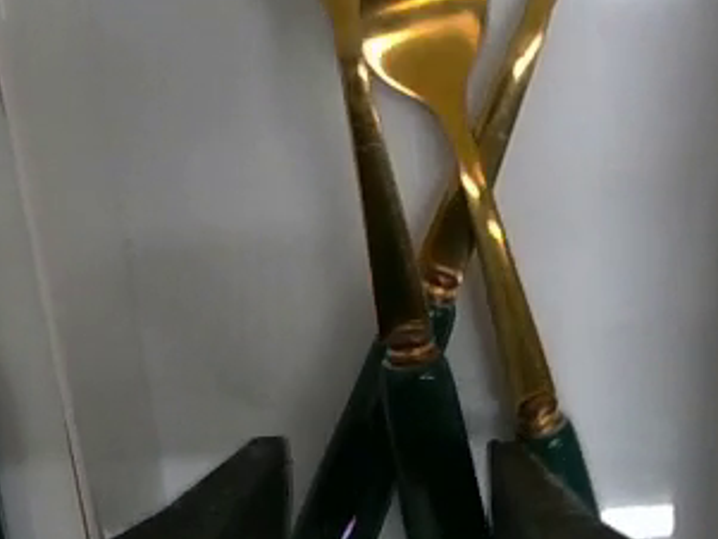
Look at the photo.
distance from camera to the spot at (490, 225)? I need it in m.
0.14 m.
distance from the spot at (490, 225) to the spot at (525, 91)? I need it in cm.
2 cm.
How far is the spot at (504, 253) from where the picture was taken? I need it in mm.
140 mm.
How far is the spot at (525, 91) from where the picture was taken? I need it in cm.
14 cm.
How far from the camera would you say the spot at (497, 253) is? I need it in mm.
139 mm.
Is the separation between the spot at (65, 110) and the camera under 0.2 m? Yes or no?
Yes.
